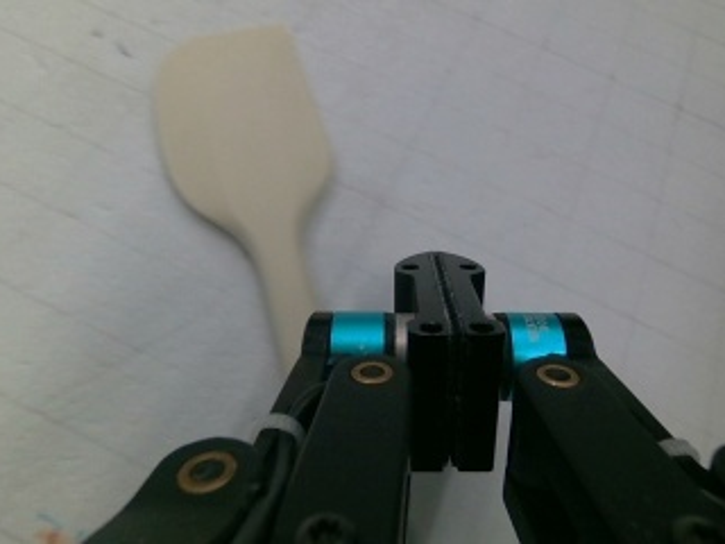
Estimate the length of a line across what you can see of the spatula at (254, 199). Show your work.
Physical span ≈ 3.4 cm
Edges: (204, 216), (329, 174)
Span in pixels = √((329 - 204)² + (216 - 174)²) = 132 px
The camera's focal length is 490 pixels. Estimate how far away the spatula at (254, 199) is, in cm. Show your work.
Distance = focal length × physical span / span in pixels = 490 × 3.4 / 132 = 12.6 cm
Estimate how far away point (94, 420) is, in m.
0.100
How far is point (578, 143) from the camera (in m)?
0.149
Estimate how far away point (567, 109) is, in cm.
15.4
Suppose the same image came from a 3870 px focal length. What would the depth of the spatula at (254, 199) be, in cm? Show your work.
Distance = focal length × physical span / span in pixels = 3870 × 3.4 / 132 = 99.7 cm
